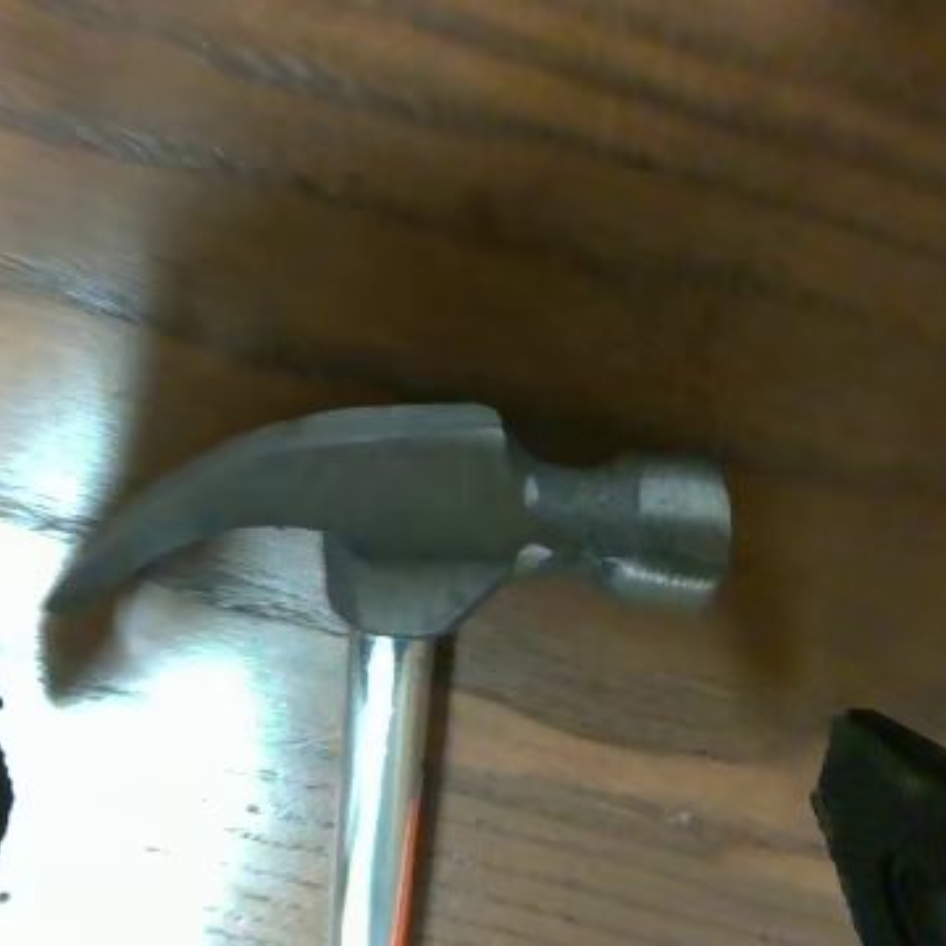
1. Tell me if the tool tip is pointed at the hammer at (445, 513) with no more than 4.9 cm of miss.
Yep
